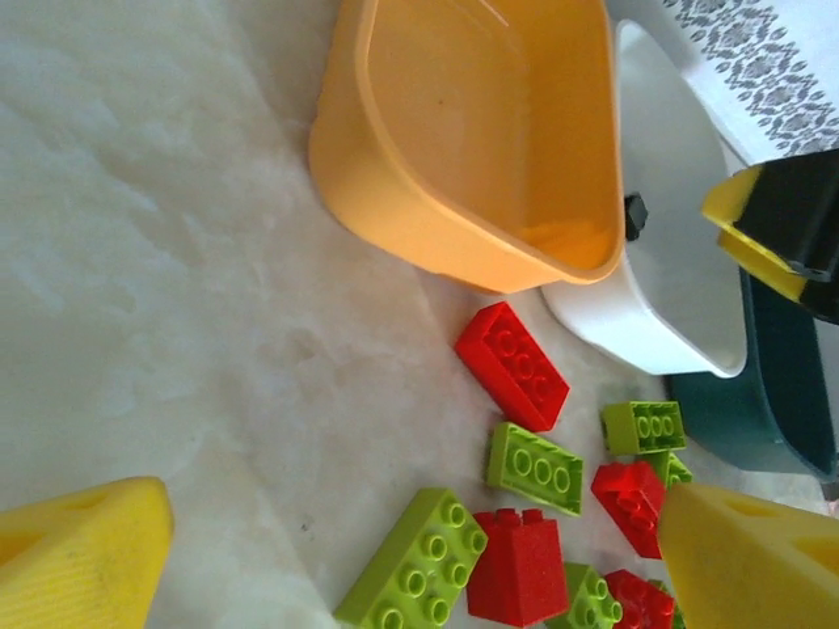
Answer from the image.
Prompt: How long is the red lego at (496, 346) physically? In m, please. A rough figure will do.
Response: 0.07 meters

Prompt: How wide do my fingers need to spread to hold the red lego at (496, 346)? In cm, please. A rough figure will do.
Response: 4 centimeters

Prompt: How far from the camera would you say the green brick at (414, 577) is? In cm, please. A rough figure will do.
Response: 20 centimeters

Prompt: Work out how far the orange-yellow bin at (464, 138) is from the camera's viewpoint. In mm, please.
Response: 306 millimeters

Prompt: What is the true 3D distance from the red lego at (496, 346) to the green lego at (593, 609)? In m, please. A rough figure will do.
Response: 0.14 meters

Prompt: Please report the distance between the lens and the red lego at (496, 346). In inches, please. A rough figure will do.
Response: 10 inches

